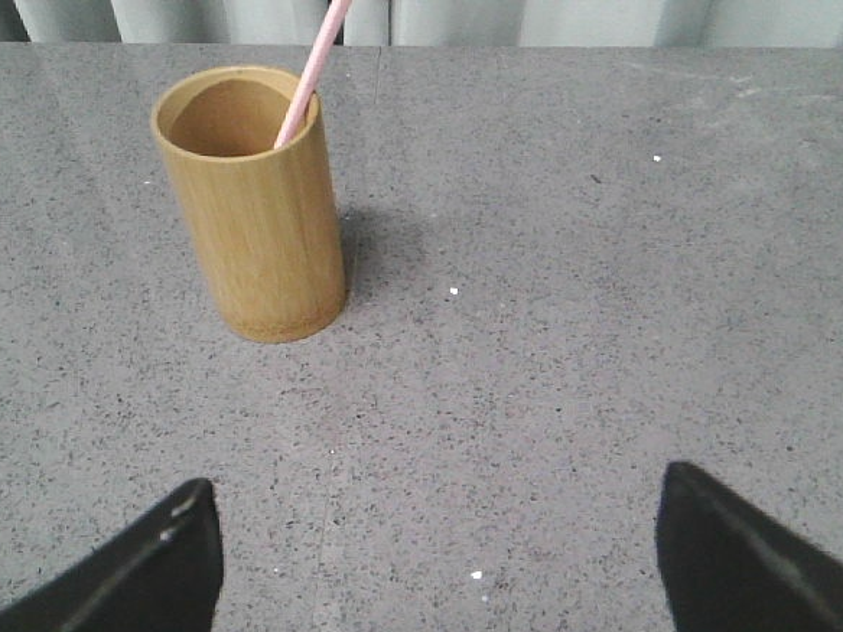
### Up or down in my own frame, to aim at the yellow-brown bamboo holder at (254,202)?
Up.

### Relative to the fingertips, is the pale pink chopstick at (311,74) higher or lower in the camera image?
Higher.

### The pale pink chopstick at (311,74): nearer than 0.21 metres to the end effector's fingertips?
No.

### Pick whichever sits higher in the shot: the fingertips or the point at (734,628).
The fingertips.

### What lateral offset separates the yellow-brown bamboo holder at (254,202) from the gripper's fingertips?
Left: 0.087 metres.

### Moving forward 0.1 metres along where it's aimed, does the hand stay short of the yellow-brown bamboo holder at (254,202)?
Yes.

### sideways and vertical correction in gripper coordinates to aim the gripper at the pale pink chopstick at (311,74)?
Left: 0.063 metres, up: 0.065 metres.

